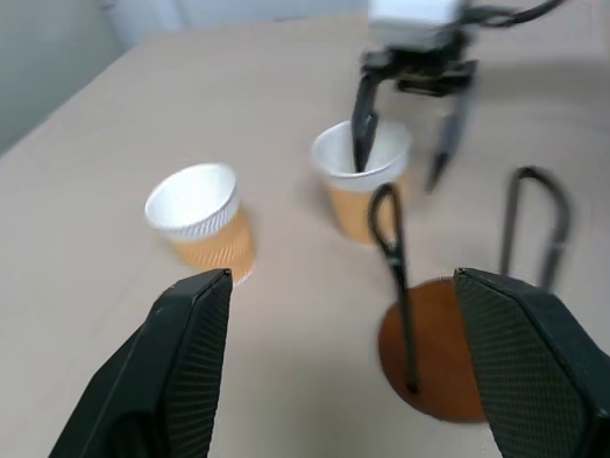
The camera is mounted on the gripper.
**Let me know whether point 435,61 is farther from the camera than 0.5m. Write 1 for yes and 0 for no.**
0

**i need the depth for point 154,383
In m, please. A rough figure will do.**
It's roughly 0.06m from the lens.

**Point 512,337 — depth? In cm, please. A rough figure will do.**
Roughly 8cm.

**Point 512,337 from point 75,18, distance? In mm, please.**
Looks like 1036mm.

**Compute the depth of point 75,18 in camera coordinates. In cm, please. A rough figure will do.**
I'd say 89cm.

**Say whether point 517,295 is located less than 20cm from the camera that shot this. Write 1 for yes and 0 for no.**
1

